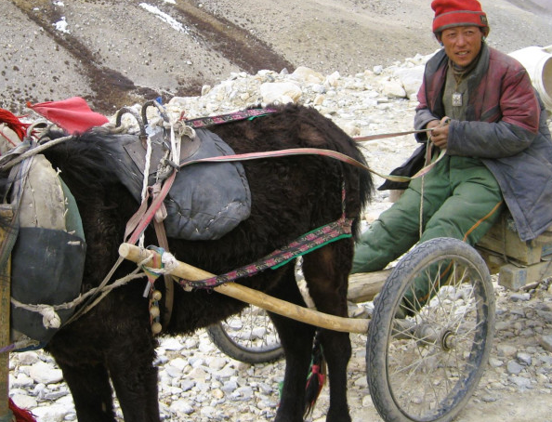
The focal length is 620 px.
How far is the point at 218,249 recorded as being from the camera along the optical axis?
2.54 meters

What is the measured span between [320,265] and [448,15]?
150 cm

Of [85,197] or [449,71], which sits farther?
[449,71]

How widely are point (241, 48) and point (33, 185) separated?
25.9 metres

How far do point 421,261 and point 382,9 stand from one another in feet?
122

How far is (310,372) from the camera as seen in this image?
3.38 m

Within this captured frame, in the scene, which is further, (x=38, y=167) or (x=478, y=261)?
(x=478, y=261)

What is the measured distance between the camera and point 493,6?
128 ft

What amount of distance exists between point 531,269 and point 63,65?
20.6m

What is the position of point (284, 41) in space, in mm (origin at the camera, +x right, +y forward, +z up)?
(405, 28645, 7853)

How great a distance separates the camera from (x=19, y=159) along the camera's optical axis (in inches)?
87.1

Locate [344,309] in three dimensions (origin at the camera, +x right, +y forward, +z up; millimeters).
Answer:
(340, 3176, -495)

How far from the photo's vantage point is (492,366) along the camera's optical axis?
384 centimetres

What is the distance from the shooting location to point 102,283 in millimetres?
2201

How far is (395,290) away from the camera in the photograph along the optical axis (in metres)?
2.90

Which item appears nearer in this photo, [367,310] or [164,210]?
[164,210]

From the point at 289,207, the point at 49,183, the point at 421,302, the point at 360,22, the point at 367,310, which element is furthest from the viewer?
the point at 360,22

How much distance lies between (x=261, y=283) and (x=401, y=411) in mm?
943

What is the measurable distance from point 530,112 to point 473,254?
2.67 ft

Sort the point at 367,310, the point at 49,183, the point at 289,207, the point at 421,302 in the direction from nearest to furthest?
1. the point at 49,183
2. the point at 289,207
3. the point at 421,302
4. the point at 367,310

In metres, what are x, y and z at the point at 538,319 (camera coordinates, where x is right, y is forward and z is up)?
(1.77, 4.36, -0.73)

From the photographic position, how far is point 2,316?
2097 mm

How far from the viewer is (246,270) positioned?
2.56 meters
